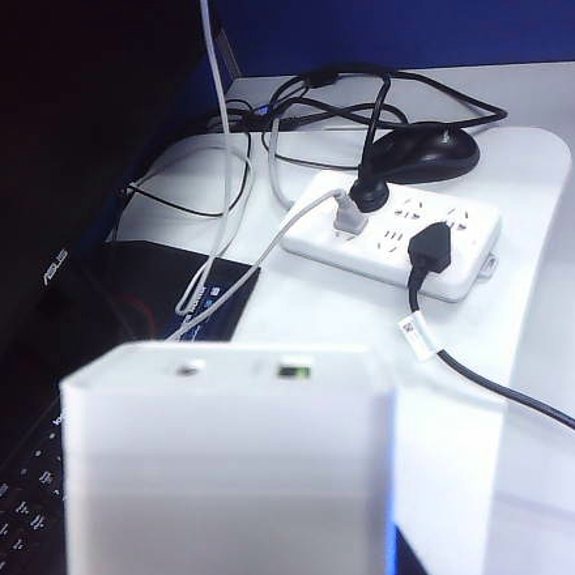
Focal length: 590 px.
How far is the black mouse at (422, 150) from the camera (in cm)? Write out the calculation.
Physical size ≈ 4.9 cm
Edges: (421, 130), (425, 182)
Apparent size = √((425 − 421)² + (182 − 130)²) = 52 px
Depth = focal length × physical size ÷ apparent size = 590 × 4.9 ÷ 52 = 55.6 cm
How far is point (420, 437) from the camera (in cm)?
42.9
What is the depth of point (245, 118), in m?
0.75
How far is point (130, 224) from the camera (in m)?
0.67
